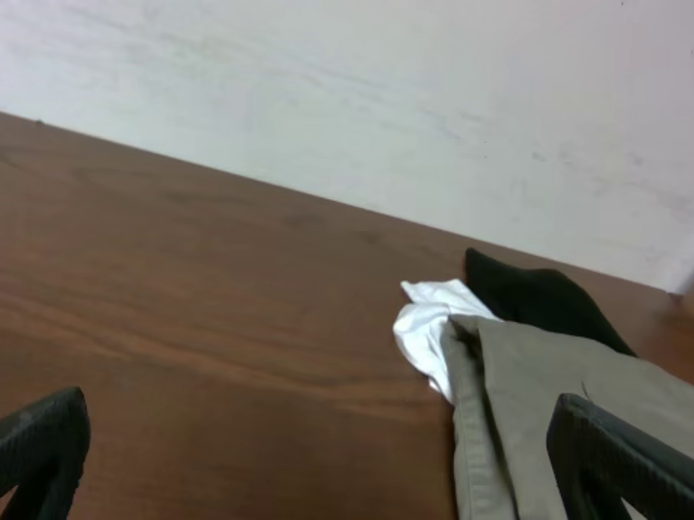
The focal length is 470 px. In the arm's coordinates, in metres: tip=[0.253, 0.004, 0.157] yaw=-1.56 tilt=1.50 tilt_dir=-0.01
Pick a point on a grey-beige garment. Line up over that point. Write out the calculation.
Grey-beige garment: at (542, 366)
Going straight down, the gripper lands: below the image
Offset right in the image ≈ 0.186 m
Offset up in the image ≈ 0.187 m
Image right, in the arm's axes = (cos(yaw), sin(yaw)) = (cos(-1.56), sin(-1.56)) = (0.011, -1.000)
Image up, in the arm's axes = (-sin(yaw), cos(yaw)) = (1.000, 0.011)
Move = offset right × image right + offset up × image up = 0.186 × (0.011, -1.000) + 0.187 × (1.000, 0.011) = (0.189, -0.184) m
New position = tip + move = (0.253, 0.004) + (0.189, -0.184) = (0.442, -0.180) m
Length of the move = √(0.189² + (-0.184)²) = 0.264 m
Lined up before the move (within 0.02 m)? 0.264 ≥ 0.02, so no
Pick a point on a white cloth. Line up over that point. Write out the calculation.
White cloth: at (443, 298)
Going straight down, the gripper lands: below the image
Offset right in the image ≈ 0.160 m
Offset up in the image ≈ 0.324 m
Image right, in the arm's axes = (cos(yaw), sin(yaw)) = (cos(-1.56), sin(-1.56)) = (0.011, -1.000)
Image up, in the arm's axes = (-sin(yaw), cos(yaw)) = (1.000, 0.011)
Move = offset right × image right + offset up × image up = 0.160 × (0.011, -1.000) + 0.324 × (1.000, 0.011) = (0.326, -0.156) m
New position = tip + move = (0.253, 0.004) + (0.326, -0.156) = (0.579, -0.152) m
Length of the move = √(0.326² + (-0.156)²) = 0.361 m
Lined up before the move (within 0.02 m)? 0.361 ≥ 0.02, so no
